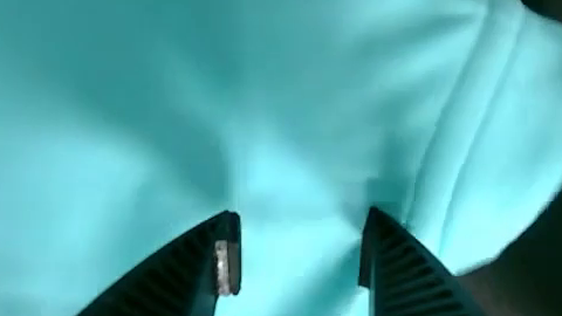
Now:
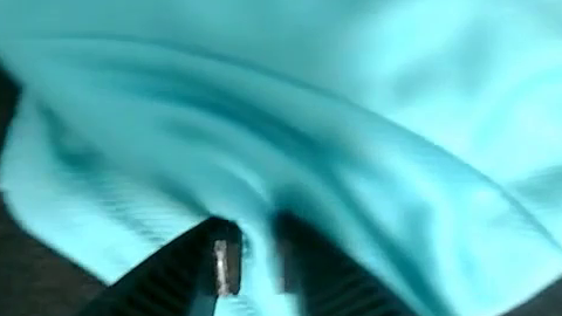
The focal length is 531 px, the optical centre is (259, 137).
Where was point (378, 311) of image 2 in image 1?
on the gripper
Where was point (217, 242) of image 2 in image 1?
on the gripper
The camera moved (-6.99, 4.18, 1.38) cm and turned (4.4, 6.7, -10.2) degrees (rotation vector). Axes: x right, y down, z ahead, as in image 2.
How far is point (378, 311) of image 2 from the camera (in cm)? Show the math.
In image 1: it moves with the camera, so can't triangulate
Estimated depth ≈ 9.4 cm
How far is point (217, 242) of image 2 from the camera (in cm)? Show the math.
In image 1: it moves with the camera, so can't triangulate
Estimated depth ≈ 11.8 cm
